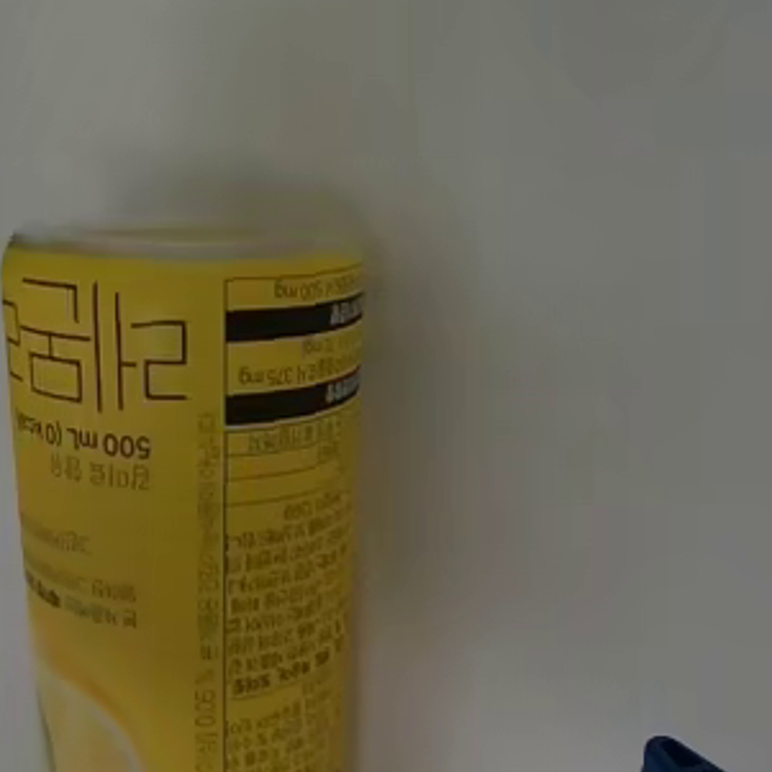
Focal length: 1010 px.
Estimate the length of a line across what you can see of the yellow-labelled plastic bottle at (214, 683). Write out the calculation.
Real span ≈ 5.9 cm
Opposite edges: (37, 683), (347, 683)
Span in the image = 347 - 37 = 310 px
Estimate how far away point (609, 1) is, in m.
0.157
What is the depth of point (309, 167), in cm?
19.6
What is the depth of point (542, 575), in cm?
19.1
